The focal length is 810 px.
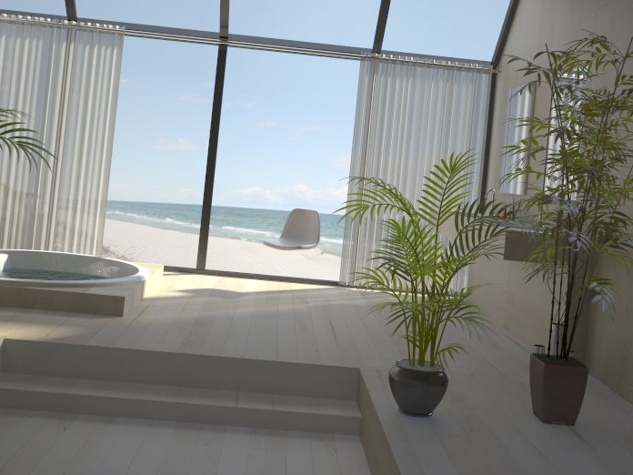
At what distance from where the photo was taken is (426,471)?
290 centimetres

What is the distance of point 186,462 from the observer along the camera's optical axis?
3.50 metres

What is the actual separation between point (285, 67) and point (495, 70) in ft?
35.0

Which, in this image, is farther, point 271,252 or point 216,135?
point 271,252

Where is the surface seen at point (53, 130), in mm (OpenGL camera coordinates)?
(-2280, 926, -6948)

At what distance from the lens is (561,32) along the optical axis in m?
5.51

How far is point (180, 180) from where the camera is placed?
17184 millimetres

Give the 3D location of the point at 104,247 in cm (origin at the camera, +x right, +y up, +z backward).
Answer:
(-440, -20, -1689)

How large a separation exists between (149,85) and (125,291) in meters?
12.3

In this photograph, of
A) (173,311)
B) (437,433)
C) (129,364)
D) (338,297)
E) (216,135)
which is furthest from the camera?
(216,135)

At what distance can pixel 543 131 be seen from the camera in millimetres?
5768

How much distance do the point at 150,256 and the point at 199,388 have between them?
1325 centimetres

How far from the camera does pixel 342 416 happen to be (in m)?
4.05

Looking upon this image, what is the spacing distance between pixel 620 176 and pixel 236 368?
2323mm

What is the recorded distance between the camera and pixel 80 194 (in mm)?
7025

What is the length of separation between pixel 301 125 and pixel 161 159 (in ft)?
10.1

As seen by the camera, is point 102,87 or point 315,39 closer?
point 102,87

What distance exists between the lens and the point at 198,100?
17.1 metres

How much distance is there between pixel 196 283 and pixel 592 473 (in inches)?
164

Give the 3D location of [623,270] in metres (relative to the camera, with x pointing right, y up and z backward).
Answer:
(1.64, -0.17, -4.31)

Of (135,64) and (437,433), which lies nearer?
(437,433)

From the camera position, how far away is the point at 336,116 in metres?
17.3

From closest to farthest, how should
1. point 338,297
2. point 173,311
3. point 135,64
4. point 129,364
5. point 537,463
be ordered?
point 537,463 < point 129,364 < point 173,311 < point 338,297 < point 135,64
